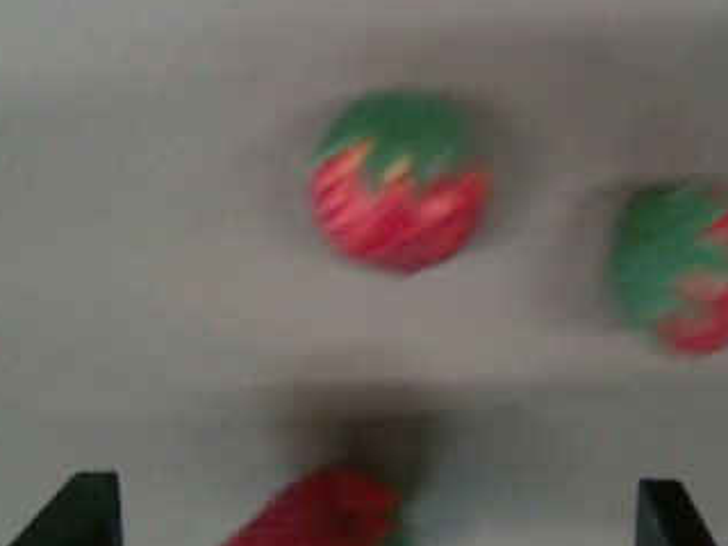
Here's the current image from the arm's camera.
strawberries position in the image - (399, 180)
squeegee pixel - not visible
